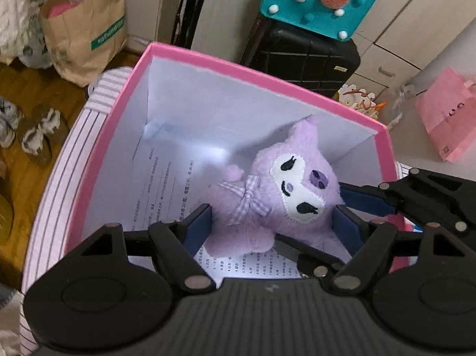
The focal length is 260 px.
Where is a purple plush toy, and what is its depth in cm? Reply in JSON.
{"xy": [289, 193], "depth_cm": 15.6}
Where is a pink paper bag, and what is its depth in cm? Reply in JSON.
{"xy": [454, 112], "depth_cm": 80.0}
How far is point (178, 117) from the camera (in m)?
0.218
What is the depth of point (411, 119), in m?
1.085
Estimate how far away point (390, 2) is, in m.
0.765
